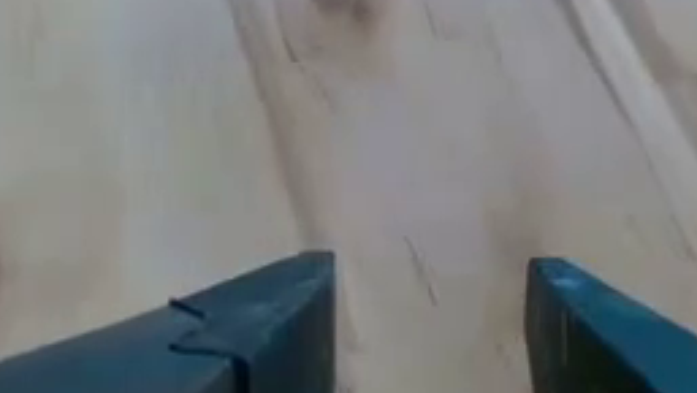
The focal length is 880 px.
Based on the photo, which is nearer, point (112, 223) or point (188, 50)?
point (112, 223)

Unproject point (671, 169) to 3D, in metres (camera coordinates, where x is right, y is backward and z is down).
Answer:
(0.076, -0.208, -0.007)

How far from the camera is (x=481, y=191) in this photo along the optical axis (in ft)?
0.681

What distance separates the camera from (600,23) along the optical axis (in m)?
0.228

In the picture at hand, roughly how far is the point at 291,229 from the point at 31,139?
0.071 meters

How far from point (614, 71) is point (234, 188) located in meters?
0.099

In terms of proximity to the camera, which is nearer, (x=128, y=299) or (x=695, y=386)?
(x=695, y=386)

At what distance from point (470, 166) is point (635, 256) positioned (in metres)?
0.043

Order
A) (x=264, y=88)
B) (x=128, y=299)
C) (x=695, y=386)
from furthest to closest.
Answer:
1. (x=264, y=88)
2. (x=128, y=299)
3. (x=695, y=386)

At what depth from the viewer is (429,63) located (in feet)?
0.738

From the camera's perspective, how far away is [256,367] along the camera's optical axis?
0.228 ft

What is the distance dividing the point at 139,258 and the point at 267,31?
69mm

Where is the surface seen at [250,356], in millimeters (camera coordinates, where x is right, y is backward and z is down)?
(-8, -71, 13)

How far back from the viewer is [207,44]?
23.1cm

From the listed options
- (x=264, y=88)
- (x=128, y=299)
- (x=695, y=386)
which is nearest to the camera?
(x=695, y=386)

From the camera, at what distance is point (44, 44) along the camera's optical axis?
0.234 m

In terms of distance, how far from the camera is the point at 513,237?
0.202 meters

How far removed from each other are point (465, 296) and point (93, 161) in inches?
3.75

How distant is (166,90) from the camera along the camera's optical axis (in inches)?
8.85

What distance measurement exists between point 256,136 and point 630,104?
3.65 inches

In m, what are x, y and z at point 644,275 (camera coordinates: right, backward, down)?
(0.066, -0.196, 0.017)

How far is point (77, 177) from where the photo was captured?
0.214m

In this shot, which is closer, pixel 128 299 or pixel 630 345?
pixel 630 345
